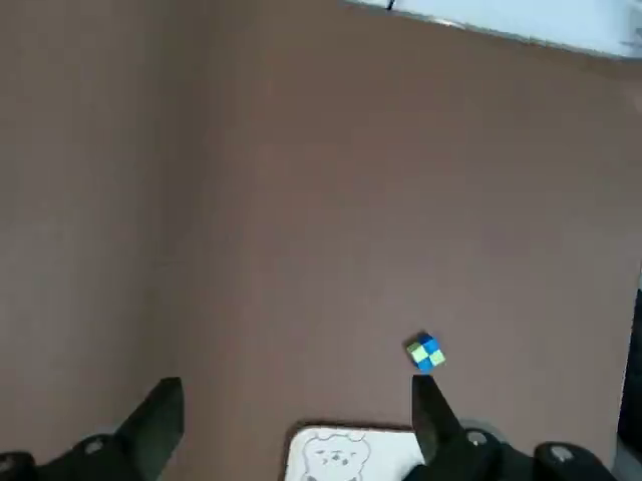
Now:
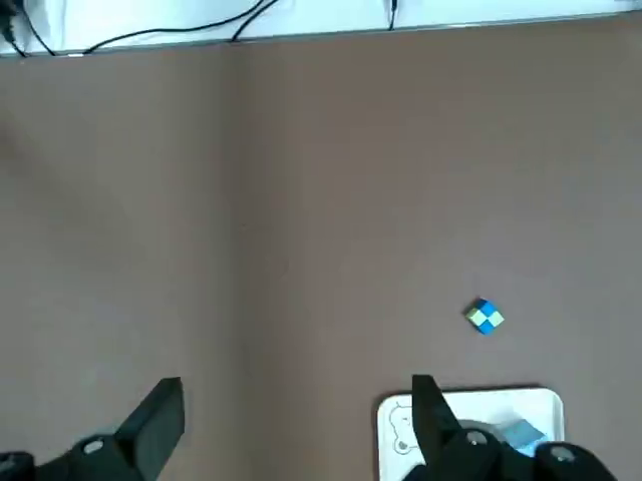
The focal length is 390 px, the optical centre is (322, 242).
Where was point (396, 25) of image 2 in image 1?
[396, 6]
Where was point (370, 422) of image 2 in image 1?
[281, 451]
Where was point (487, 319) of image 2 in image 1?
[428, 356]
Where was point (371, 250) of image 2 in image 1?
[317, 260]
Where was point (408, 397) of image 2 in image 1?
[329, 429]
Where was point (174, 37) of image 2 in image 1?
out of view
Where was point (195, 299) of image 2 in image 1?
[92, 283]
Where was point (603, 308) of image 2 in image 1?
[542, 360]
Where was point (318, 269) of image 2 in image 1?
[252, 272]
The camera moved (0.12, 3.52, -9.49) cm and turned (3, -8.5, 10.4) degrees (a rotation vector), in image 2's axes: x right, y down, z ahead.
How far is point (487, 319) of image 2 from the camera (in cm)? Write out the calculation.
In image 1: (428, 356)
Lens distortion: small
Corrected for the turn = (428, 356) rotated by (-3, 8.5, -10.4) degrees = (518, 358)
Disparity in y = 358 - 319 = 39 px
Pixels from centre = 358 - 242 = 116 px
Depth = (focal length · move down - pixels from centre · move ahead) / disparity = (390 · 3.52 - 116 · (-9.49)) / 39 = (1372.8 - (-1100.84)) / 39 = 2473.64 / 39 = 63.4 cm
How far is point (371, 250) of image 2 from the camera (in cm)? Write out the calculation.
In image 1: (317, 260)
Lens distortion: small
Corrected for the turn = (317, 260) rotated by (-3, 8.5, -10.4) degrees = (380, 276)
Disparity in y = 276 - 250 = 26 px
Pixels from centre = 276 - 242 = 34 px
Depth = (focal length · move down - pixels from centre · move ahead) / disparity = (390 · 3.52 - 34 · (-9.49)) / 26 = (1372.8 - (-322.66)) / 26 = 1695.46 / 26 = 65.2 cm
